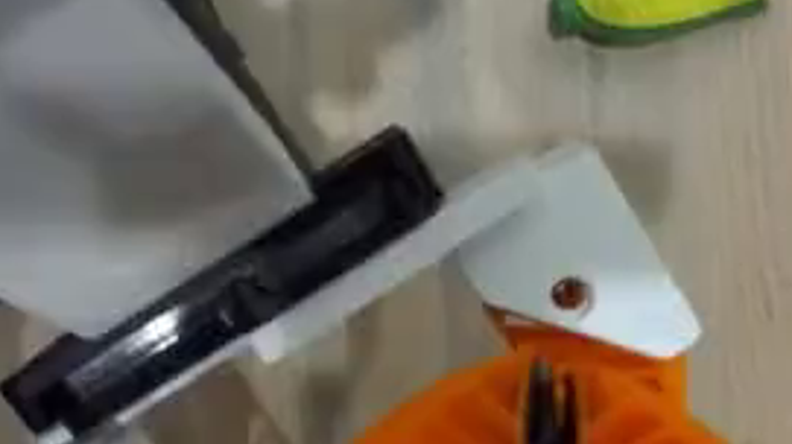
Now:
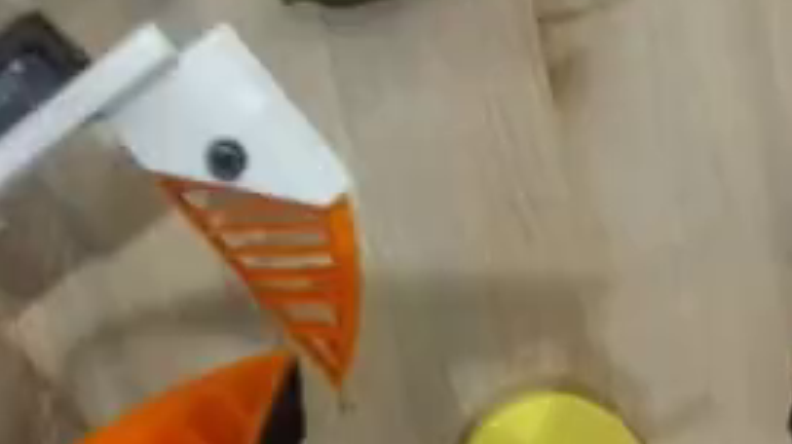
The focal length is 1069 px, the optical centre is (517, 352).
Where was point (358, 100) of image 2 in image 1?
[614, 151]
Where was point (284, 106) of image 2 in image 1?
[643, 245]
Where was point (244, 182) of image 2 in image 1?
[587, 326]
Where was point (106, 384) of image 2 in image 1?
[313, 418]
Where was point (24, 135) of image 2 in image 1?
[369, 274]
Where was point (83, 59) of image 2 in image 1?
[430, 181]
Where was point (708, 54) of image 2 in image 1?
out of view
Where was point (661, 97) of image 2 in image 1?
out of view
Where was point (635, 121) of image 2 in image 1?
out of view
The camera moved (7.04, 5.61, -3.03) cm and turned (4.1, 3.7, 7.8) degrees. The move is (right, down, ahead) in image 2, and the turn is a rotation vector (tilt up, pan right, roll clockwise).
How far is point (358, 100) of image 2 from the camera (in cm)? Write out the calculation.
Match in image 1: (614, 151)
Lens distortion: small
Corrected for the turn = (614, 151) rotated by (-4.1, -3.7, -7.8) degrees = (522, 223)
Parallax in x = 522 - 358 = 164 px
Pixels from centre = 522 - 517 = 5 px
Depth = (focal length * move right - pixels from centre * move ahead) / parallax = (1069 * 7.04 - 5 * (-3.03)) / 164 = (7525.76 - (-15.15)) / 164 = 7540.91 / 164 = 46.0 cm
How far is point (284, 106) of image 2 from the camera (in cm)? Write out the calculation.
Match in image 1: (643, 245)
Lens distortion: small
Corrected for the turn = (643, 245) rotated by (-4.1, -3.7, -7.8) degrees = (563, 311)
Parallax in x = 563 - 284 = 279 px
Pixels from centre = 563 - 517 = 46 px
Depth = (focal length * move right - pixels from centre * move ahead) / parallax = (1069 * 7.04 - 46 * (-3.03)) / 279 = (7525.76 - (-139.38)) / 279 = 7665.14 / 279 = 27.5 cm
